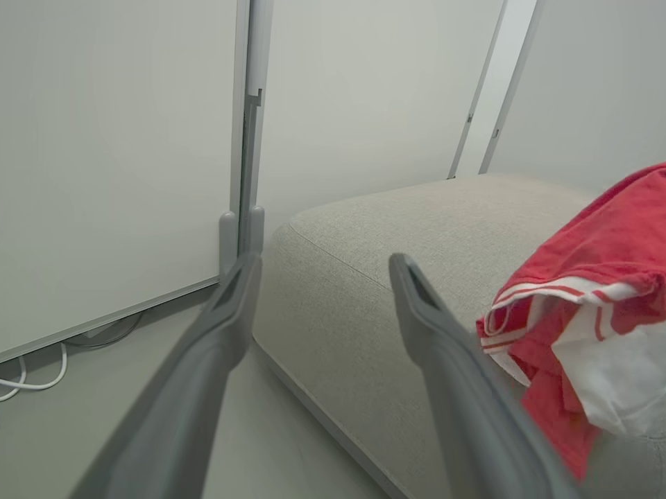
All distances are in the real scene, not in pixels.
Prompt: Straight-line distance, point column 343, row 135 to point column 0, row 356? Round it.
Response: Approximately 83 centimeters.

Prompt: Give an estimate of the distance between point column 114, row 249 and point column 257, row 442. Round it.
Response: Approximately 42 centimeters.

Prompt: Estimate the real-world distance between point column 284, row 35 and point column 276, row 49. Round it.
Response: Approximately 3 centimeters.

Prompt: Who's closer to the camera, point column 257, row 442 or point column 602, row 262?
Response: Point column 602, row 262.

Prompt: Depth reading at point column 284, row 35? Round it.
Response: Approximately 66 centimeters.

Prompt: Given point column 276, row 49 and point column 343, row 135, return the one farther from the camera.
Response: Point column 343, row 135.

Prompt: What's the range from the camera to point column 114, row 249? Round it.
Response: Approximately 60 centimeters.

